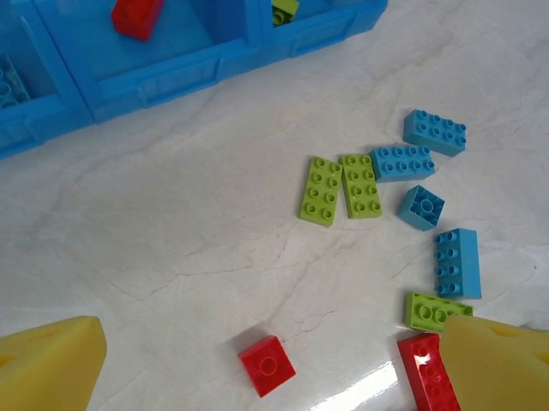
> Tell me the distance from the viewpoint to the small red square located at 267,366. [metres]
0.250
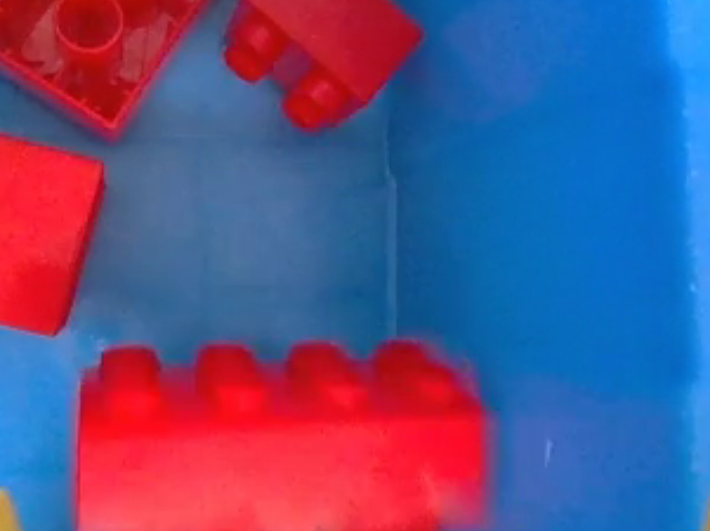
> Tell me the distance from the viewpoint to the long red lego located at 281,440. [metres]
0.141
